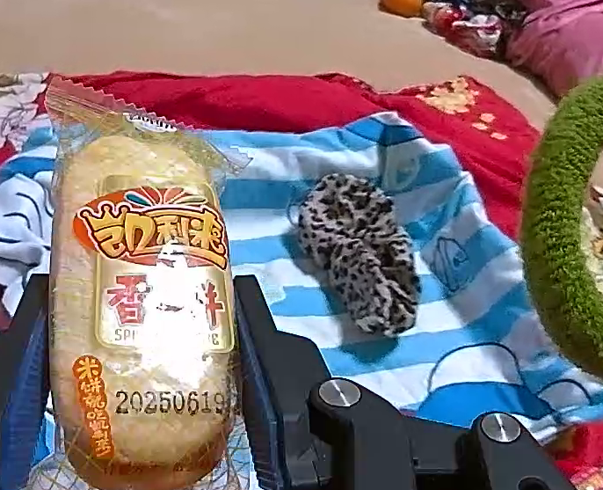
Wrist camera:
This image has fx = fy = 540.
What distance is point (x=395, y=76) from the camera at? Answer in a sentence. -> Point (x=395, y=76) lies at roughly 63.1 cm from the camera.
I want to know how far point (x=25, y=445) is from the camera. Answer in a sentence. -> The z-distance from the camera to point (x=25, y=445) is 7.7 cm.
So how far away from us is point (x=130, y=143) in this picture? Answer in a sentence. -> From the viewpoint of this photo, point (x=130, y=143) is 12.3 cm away.
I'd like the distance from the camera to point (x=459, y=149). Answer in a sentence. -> The distance from the camera to point (x=459, y=149) is 45.7 cm.
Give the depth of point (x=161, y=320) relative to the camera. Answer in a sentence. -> In this image, the depth of point (x=161, y=320) is roughly 10.1 cm.
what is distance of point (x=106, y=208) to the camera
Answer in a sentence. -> Point (x=106, y=208) appears at a camera distance of 11.0 cm.
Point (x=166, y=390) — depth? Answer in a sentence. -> From the viewpoint of this photo, point (x=166, y=390) is 9.4 cm away.
